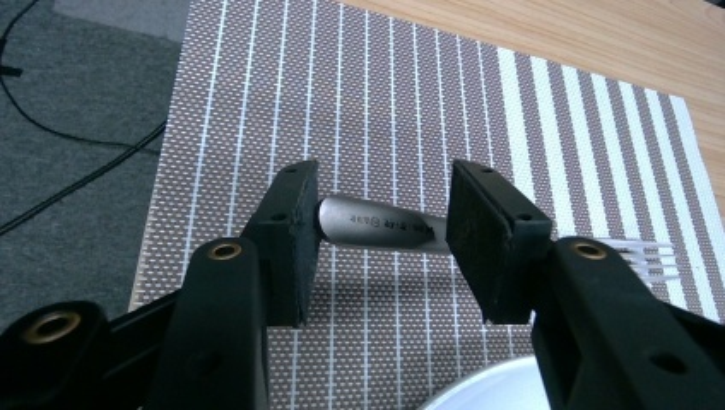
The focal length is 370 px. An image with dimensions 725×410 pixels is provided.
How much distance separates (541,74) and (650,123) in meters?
0.084

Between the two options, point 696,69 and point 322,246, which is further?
point 696,69

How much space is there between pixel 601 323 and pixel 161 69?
97.4cm

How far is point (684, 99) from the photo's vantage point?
24.9cm

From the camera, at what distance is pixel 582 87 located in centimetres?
21.8

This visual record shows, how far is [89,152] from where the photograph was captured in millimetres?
736

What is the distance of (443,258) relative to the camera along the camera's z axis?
15.5 cm

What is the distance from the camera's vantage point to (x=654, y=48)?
256mm

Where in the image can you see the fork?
[385,224]

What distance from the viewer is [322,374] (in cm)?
12.8

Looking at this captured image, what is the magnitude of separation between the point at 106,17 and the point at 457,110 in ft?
3.185

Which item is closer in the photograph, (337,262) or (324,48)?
(337,262)

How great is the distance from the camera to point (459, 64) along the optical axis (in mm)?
191

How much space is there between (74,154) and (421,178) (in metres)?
0.824

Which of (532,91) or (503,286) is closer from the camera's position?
(503,286)

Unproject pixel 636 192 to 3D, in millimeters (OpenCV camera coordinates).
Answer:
(154, -7, 206)

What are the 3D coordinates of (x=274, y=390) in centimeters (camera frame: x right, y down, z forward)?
(-2.9, 6.1, 12.1)

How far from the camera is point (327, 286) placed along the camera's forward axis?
0.449ft
